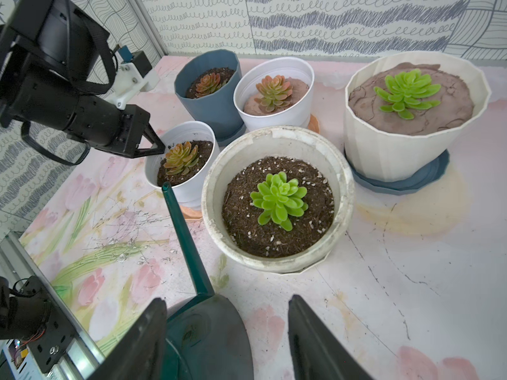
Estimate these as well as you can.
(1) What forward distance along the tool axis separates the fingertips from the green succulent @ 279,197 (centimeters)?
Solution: Around 14.6 centimeters.
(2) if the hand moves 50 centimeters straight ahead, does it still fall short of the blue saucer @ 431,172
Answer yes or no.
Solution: No.
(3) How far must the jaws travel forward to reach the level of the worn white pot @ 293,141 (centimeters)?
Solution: Around 20.5 centimeters.
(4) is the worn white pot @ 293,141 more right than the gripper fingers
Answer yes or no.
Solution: Yes.
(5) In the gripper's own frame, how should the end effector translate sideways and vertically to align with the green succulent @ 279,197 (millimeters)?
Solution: Right 59 millimeters / down 29 millimeters.
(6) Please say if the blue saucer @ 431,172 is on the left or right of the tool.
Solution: Right.
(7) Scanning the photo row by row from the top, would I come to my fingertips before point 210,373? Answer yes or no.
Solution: Yes.
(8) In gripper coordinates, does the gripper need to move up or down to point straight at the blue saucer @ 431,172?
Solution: Down.
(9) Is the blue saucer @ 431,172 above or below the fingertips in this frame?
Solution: Above.
